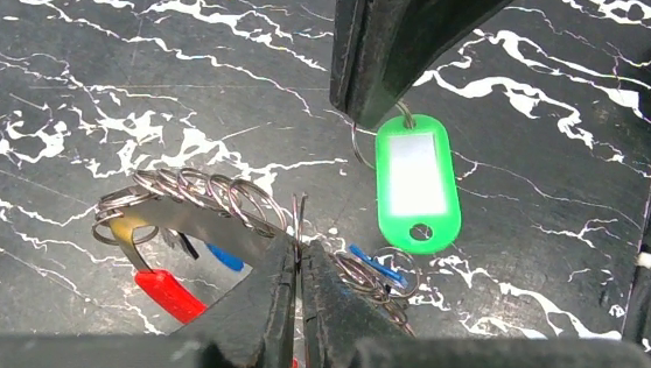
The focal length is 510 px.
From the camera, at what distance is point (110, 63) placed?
316 millimetres

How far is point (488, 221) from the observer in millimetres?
268

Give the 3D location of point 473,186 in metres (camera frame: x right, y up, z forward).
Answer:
(0.080, -0.002, 0.277)

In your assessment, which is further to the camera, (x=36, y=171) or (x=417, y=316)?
(x=36, y=171)

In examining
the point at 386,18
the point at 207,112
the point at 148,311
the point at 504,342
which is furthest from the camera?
the point at 207,112

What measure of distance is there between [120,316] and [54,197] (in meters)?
0.08

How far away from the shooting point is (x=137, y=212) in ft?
0.53

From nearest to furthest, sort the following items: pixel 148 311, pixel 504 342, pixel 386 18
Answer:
pixel 504 342
pixel 386 18
pixel 148 311

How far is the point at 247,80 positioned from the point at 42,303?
168mm

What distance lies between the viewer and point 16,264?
9.88 inches

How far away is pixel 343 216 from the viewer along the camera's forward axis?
0.878 ft

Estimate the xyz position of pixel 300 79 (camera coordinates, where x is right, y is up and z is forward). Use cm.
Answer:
(-1.6, 6.4, 31.2)

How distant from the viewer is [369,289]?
15.6cm

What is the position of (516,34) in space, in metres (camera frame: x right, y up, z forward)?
(0.124, 0.097, 0.332)

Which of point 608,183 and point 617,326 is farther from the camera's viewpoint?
point 608,183

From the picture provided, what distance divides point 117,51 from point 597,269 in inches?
12.10

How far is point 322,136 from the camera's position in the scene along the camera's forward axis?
0.955ft

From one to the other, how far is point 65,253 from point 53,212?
27 mm

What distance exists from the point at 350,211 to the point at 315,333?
0.19 m

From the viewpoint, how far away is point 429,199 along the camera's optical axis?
0.449 feet

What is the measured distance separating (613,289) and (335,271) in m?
0.20

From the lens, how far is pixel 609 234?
26.6 cm

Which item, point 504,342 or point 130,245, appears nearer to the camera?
point 504,342
